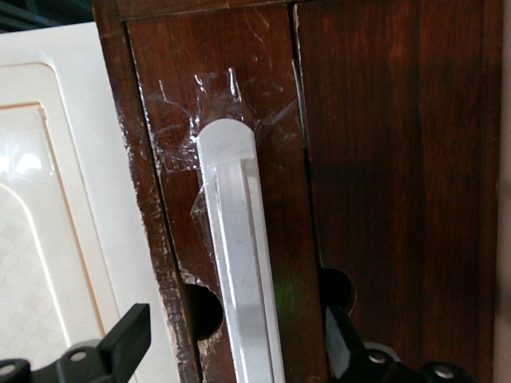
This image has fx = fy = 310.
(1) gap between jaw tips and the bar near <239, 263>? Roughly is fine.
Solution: about 3 centimetres
